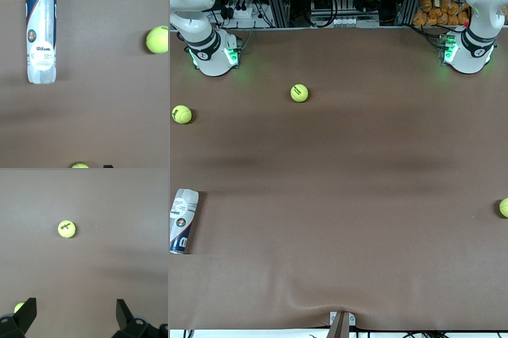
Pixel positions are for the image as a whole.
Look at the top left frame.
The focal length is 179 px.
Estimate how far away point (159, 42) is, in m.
0.441
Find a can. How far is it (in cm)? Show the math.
Pixel: (41, 38)
Endpoints: (26, 38), (55, 38)
Span in the image = 55 - 26 = 29 px
Actual span ≈ 7.2 cm
Distance = focal length · actual span / span in the image = 179 · 7.2 / 29 = 44.4 cm
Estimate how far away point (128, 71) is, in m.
0.510
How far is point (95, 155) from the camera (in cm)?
58.9
